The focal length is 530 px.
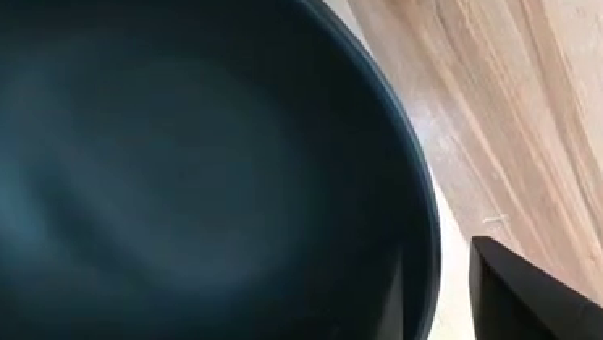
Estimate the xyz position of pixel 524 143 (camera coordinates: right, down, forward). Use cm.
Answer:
(7.5, -0.9, 16.7)

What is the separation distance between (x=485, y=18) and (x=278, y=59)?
66 millimetres

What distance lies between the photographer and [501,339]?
0.08 metres

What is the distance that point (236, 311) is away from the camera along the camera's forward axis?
16.2 centimetres

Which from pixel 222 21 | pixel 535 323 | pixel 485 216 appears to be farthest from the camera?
pixel 485 216

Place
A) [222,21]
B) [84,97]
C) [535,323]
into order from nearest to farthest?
[535,323] → [222,21] → [84,97]

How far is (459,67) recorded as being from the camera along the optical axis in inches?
6.31

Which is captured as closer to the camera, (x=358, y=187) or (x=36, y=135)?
(x=358, y=187)

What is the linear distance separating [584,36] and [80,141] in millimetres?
154

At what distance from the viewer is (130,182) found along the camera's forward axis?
165mm

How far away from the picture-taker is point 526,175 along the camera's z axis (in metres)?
0.17

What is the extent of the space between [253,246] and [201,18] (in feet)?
0.22

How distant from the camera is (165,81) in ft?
0.50

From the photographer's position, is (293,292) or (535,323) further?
(293,292)

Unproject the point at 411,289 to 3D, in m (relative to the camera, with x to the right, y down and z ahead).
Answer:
(0.026, 0.028, 0.120)

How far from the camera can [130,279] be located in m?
0.17

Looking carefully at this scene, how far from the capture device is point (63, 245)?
0.545 feet

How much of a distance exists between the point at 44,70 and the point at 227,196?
58 mm

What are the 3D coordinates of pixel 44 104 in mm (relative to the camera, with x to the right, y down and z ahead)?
(-70, -18, 158)

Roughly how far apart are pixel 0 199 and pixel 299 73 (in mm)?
93

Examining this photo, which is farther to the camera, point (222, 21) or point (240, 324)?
point (240, 324)

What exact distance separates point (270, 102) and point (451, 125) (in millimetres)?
62

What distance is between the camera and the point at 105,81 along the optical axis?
0.507 feet
